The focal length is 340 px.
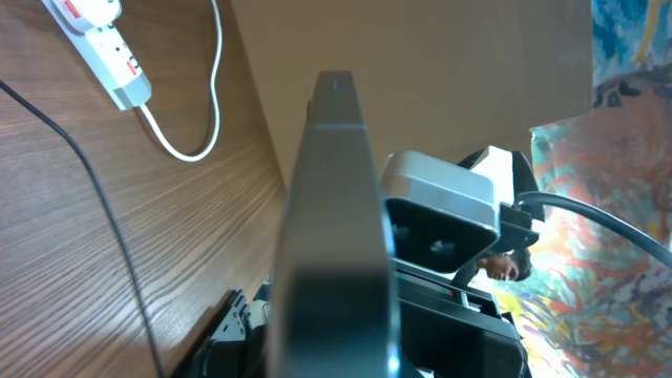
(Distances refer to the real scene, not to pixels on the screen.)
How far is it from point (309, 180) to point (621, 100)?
2.703m

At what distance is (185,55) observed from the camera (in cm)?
61.3

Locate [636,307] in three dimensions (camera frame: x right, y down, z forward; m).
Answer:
(2.117, 0.827, 2.374)

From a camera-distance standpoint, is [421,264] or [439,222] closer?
[439,222]

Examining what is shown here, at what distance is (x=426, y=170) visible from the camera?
0.400ft

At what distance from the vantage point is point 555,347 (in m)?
2.560

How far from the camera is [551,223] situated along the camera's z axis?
2.329m

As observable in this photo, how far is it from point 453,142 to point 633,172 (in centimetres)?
205.4

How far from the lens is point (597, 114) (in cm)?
209.8

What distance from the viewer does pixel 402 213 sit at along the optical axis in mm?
127

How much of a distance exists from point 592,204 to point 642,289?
2.385 ft

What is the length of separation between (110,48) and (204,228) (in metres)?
0.297

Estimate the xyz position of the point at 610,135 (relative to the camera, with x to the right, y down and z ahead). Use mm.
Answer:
(1724, -339, 2117)

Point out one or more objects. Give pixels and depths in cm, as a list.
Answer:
- socket [100,37]: 41.0 cm

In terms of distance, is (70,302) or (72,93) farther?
(72,93)

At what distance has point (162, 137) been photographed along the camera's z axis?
1.653ft

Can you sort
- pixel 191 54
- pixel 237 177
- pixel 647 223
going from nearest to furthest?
pixel 191 54 < pixel 237 177 < pixel 647 223

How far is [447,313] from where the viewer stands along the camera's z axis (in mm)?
150
